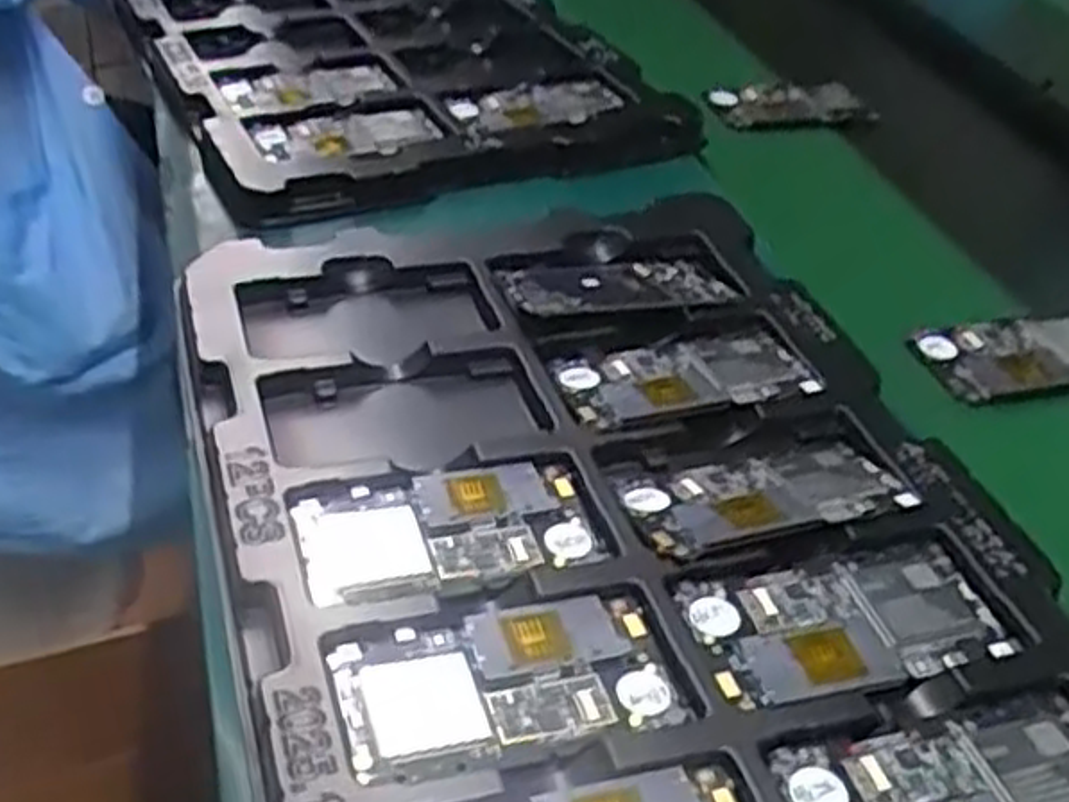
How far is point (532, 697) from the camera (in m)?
0.428
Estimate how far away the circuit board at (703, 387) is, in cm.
58.0
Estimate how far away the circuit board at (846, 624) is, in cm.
46.4
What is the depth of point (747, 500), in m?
0.512
